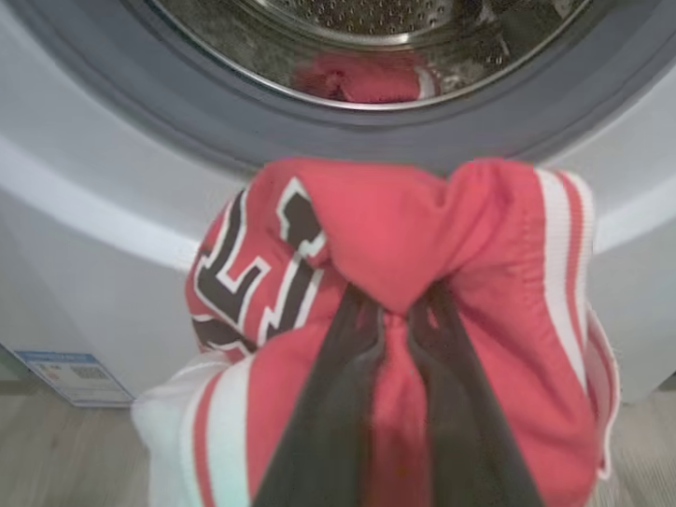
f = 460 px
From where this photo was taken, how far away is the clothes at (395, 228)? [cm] approximately 9.2 cm
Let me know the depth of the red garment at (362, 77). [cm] approximately 35.0 cm
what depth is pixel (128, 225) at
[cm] approximately 30.4 cm
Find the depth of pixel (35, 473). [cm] approximately 52.1 cm
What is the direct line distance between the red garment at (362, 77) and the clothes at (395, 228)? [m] approximately 0.291 m
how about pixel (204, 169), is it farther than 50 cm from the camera no
